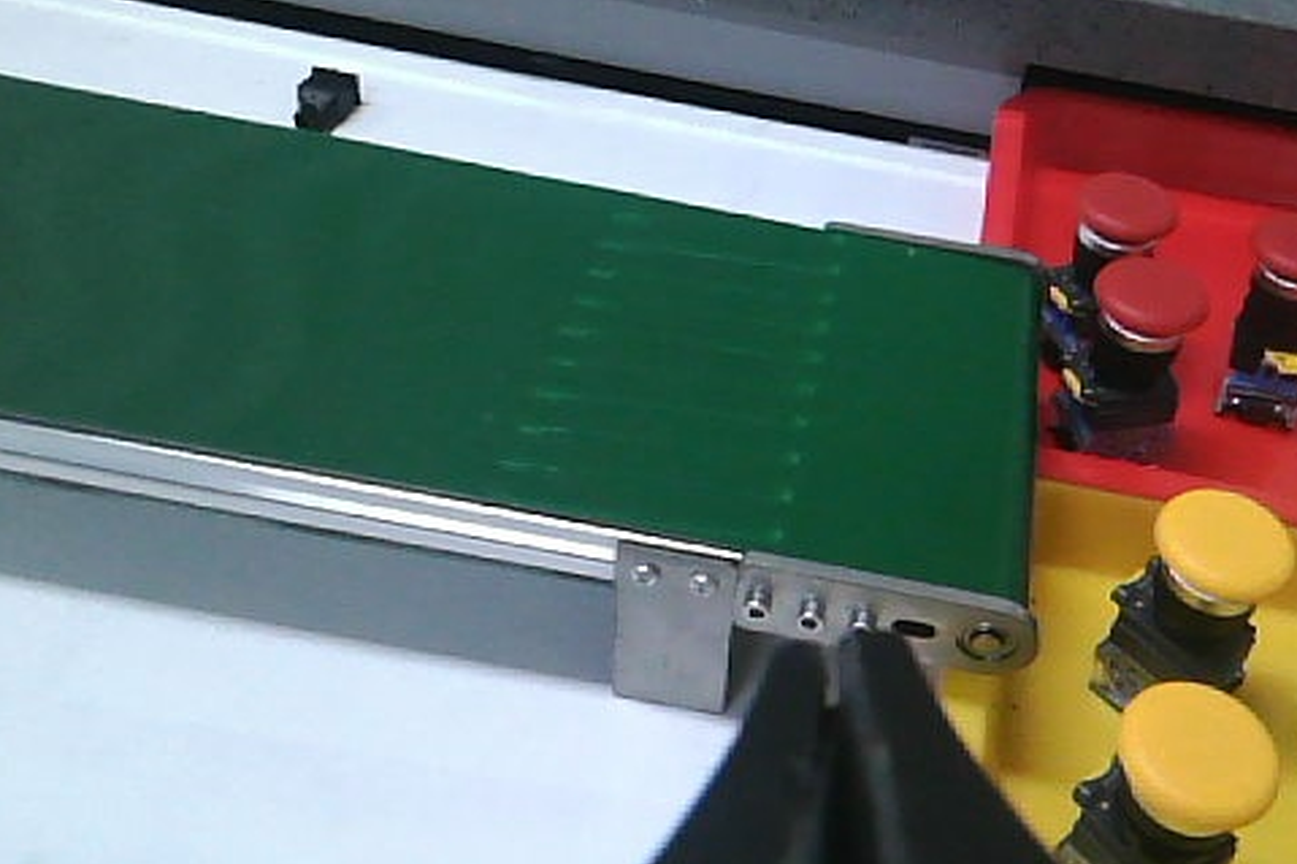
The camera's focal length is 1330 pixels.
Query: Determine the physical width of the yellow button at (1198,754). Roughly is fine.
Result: Probably around 0.04m.
